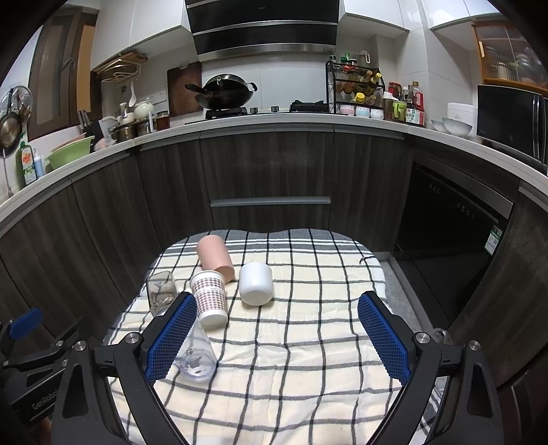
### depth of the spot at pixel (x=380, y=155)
Approx. 85.3 centimeters

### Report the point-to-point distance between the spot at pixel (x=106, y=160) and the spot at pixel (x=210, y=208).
Approx. 58.6 centimeters

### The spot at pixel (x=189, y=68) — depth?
Approx. 104.4 centimeters

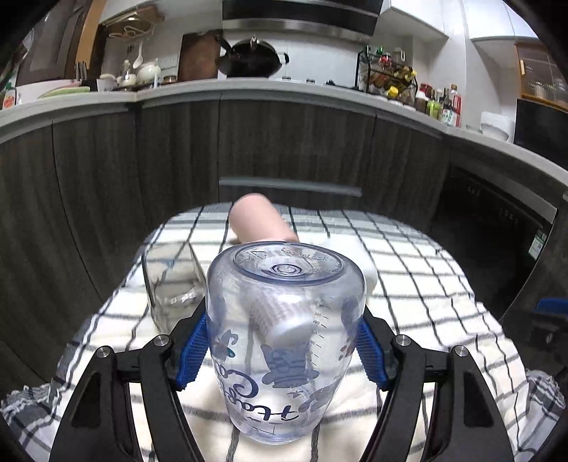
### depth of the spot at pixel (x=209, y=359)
Approx. 17.3 centimeters

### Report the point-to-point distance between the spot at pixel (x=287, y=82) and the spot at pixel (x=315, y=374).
Approx. 81.8 centimeters

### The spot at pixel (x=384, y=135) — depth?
Approx. 73.3 centimeters

